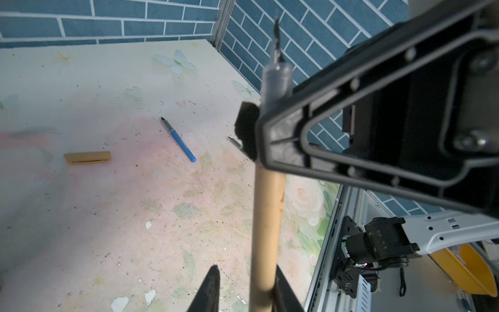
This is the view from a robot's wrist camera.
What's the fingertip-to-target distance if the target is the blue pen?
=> 350 mm
